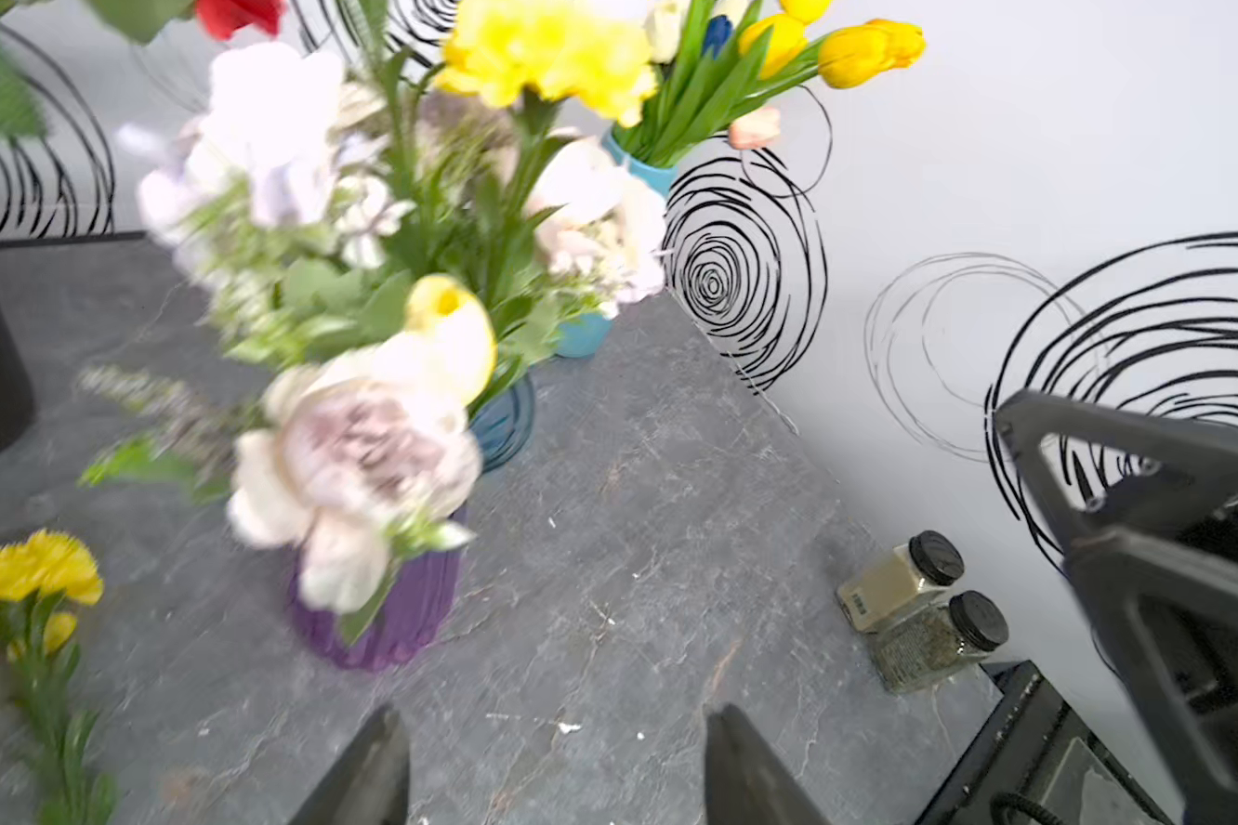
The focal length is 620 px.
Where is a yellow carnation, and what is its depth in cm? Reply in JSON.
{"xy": [531, 42], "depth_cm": 19.3}
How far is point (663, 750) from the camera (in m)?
0.447
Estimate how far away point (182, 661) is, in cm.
37.7
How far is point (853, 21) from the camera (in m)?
0.651
